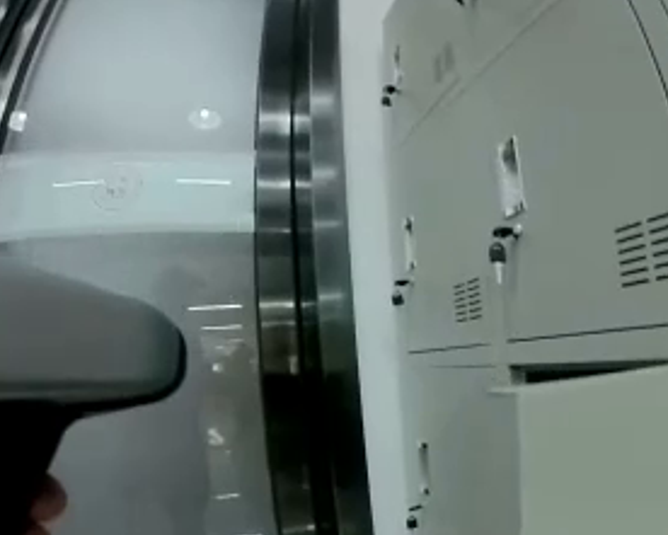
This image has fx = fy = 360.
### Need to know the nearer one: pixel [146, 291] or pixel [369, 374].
pixel [369, 374]

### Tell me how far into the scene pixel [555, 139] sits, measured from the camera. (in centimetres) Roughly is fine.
38

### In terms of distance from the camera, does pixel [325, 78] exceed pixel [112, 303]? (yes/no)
yes

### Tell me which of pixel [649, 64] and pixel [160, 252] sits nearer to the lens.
pixel [649, 64]

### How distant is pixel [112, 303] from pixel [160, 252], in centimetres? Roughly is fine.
88

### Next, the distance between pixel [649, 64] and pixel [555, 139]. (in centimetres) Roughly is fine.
13

